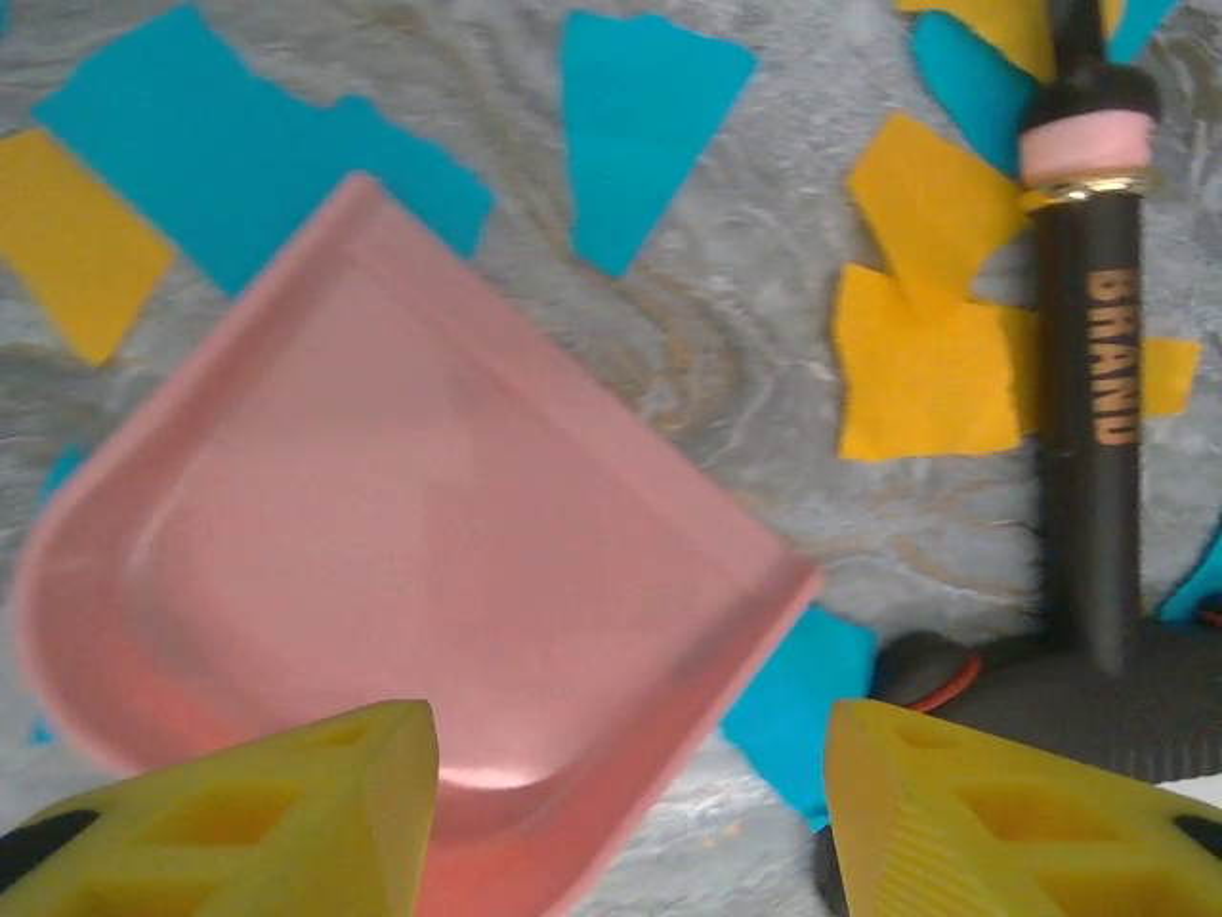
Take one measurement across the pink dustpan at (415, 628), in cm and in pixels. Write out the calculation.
Actual span ≈ 13.8 cm
Edges: (151, 398), (634, 820)
Apparent span = √((634 - 151)² + (820 - 398)²) = 641 px
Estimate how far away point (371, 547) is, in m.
0.18
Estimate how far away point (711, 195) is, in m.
0.18
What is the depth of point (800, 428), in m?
0.19
